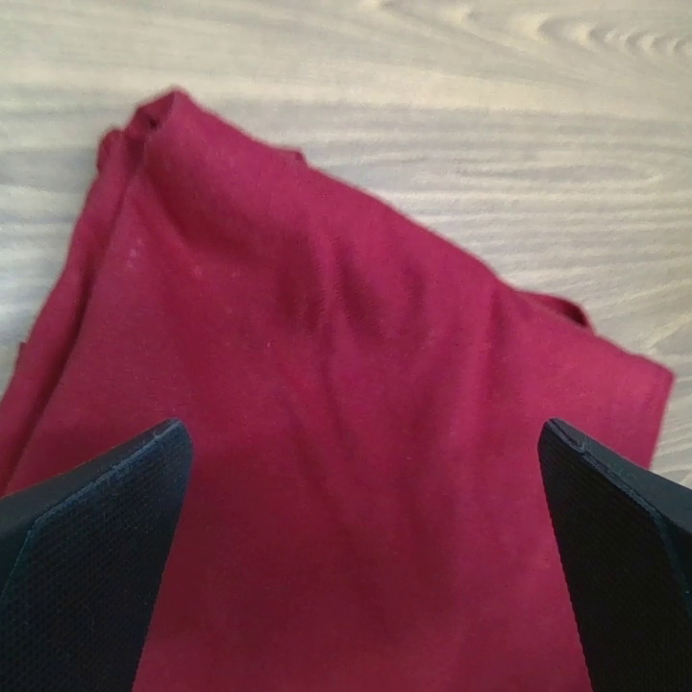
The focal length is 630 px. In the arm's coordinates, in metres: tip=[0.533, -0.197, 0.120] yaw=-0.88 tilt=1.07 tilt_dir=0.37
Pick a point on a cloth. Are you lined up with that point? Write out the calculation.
Cloth: pixel (262, 313)
Spot straight below the gripper: (256, 431)
Error right in the image ≈ 0.002 m
Error up in the image ≈ 0.043 m
Image right, in the arm's axes = (cos(yaw), sin(yaw)) = (cos(-0.88), sin(-0.88)) = (0.637, -0.771)
Image up, in the arm's axes = (-sin(yaw), cos(yaw)) = (0.771, 0.637)
Move = error right × image right + error up × image up = 0.002 × (0.637, -0.771) + 0.043 × (0.771, 0.637) = (0.034, 0.026) m
New position = tip + move = (0.533, -0.197) + (0.034, 0.026) = (0.567, -0.171) m
Length of the move = √(0.034² + 0.026²) = 0.043 m
Lined up (within 0.02 m)? 0.043 ≥ 0.02, so no
